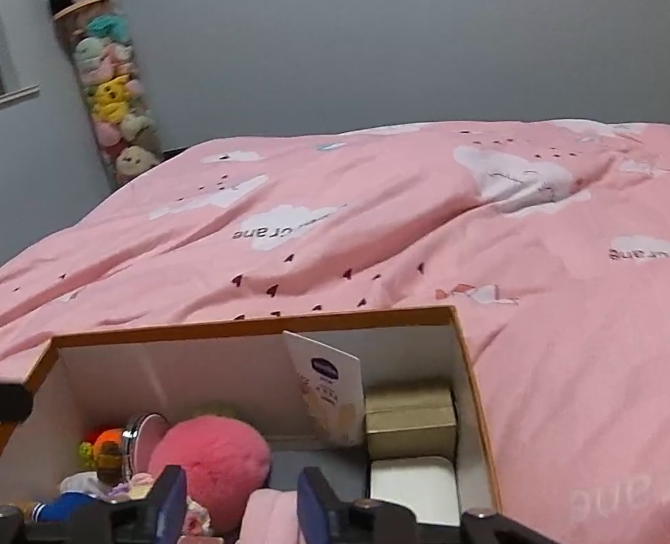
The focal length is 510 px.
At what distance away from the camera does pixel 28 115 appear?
176.0 centimetres

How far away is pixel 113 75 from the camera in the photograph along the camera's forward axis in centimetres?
199.1

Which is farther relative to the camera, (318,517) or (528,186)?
(528,186)

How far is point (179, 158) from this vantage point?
125.1 cm

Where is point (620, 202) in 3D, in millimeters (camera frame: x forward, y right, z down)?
(736, 456, -125)

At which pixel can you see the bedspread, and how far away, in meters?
[529, 276], 0.565 meters

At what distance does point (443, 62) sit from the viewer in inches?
75.11

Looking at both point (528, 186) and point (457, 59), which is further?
point (457, 59)

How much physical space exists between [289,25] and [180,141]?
29.01 inches

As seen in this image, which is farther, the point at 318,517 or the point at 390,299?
the point at 390,299

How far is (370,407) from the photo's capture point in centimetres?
34.2

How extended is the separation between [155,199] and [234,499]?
2.702ft

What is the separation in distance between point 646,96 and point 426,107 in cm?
93.2

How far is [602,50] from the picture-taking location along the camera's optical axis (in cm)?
171.9

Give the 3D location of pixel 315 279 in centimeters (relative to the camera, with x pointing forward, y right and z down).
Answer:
(57.5, -2.2, 0.8)

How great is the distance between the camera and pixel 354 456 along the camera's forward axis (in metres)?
0.337

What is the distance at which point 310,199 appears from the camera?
0.768 meters

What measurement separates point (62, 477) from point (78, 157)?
2043 millimetres
